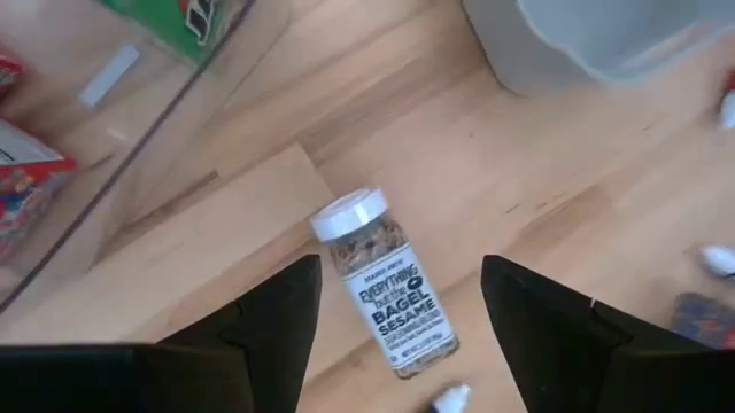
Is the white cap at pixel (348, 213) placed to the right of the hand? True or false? False
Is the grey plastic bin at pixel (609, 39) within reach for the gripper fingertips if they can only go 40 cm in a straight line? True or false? True
